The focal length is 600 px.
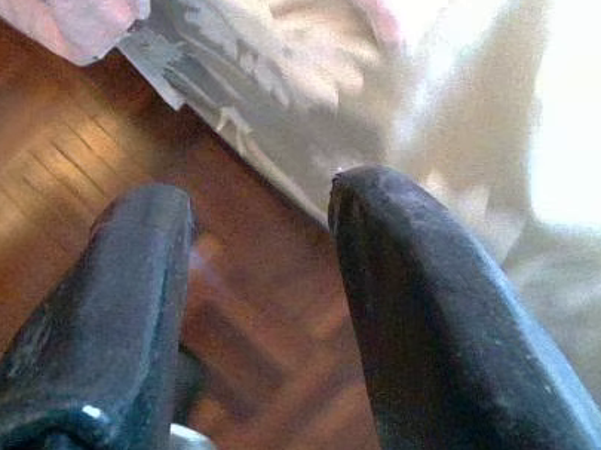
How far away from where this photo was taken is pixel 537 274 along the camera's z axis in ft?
0.896

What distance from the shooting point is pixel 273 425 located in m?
0.680

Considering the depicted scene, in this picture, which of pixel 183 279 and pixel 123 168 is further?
pixel 123 168

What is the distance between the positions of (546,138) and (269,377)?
0.497 meters

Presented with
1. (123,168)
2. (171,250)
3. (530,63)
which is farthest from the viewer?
(123,168)

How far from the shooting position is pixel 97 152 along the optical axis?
63.5cm

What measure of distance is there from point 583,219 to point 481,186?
0.133ft

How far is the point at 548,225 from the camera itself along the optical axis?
0.845 feet

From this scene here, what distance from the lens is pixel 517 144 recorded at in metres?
0.245

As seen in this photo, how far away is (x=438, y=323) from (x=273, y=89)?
0.227 metres

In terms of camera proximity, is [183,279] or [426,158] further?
[426,158]

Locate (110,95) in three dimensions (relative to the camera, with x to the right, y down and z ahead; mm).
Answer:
(-213, -143, 632)

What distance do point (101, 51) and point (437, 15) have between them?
7.08 inches

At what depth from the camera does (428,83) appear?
0.804 feet

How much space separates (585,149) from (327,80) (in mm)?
106

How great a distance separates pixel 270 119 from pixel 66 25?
0.120 m

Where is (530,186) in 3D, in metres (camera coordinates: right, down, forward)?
(0.092, -0.016, 0.251)

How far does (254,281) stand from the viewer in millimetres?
667

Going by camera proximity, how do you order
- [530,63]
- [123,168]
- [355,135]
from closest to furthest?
[530,63], [355,135], [123,168]

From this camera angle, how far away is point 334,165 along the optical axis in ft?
1.003

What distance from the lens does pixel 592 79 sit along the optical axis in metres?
0.240

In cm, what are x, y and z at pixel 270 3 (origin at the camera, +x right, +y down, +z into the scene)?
(-1.3, -9.4, 24.4)

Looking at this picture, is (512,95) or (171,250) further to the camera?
(512,95)
